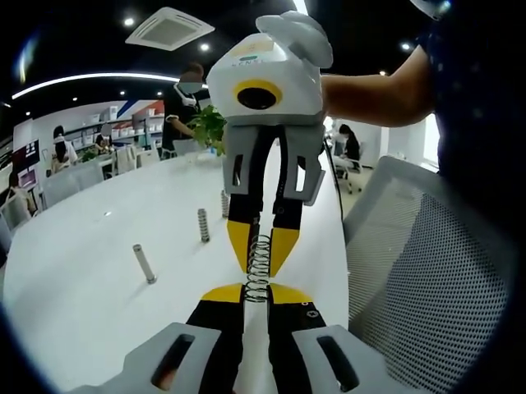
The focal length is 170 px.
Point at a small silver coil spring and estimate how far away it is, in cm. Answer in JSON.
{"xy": [256, 266], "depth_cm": 14.4}
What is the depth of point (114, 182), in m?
0.691
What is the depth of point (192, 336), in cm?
4.8
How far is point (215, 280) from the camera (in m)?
0.203
